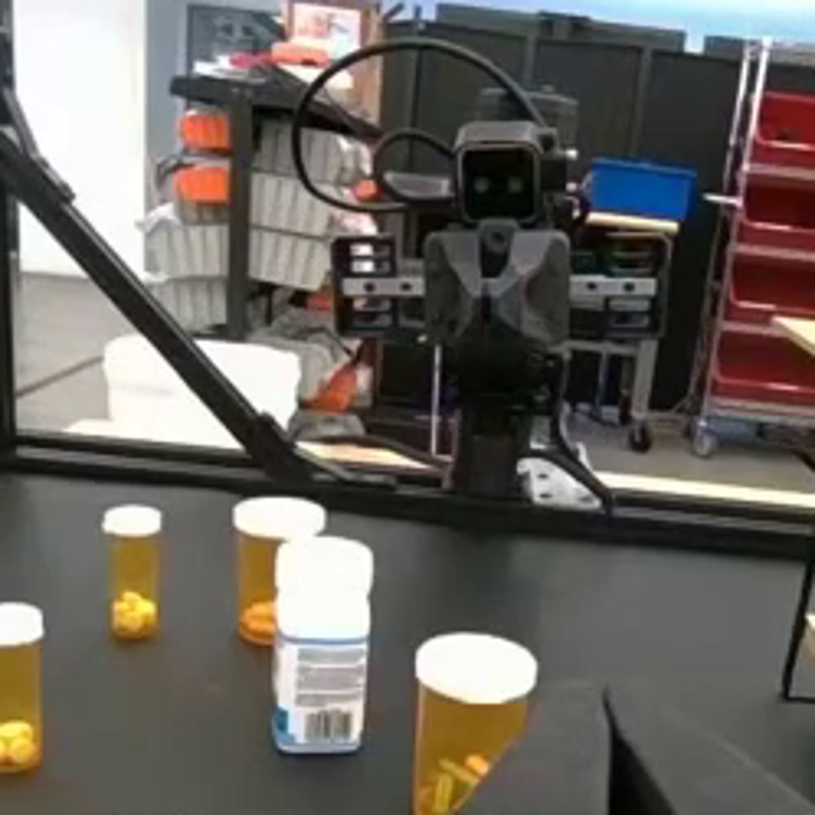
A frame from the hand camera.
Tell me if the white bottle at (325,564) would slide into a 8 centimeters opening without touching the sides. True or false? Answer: true
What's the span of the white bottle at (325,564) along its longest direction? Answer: approximately 8.9 centimeters
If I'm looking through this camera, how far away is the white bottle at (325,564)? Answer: approximately 43.5 centimeters
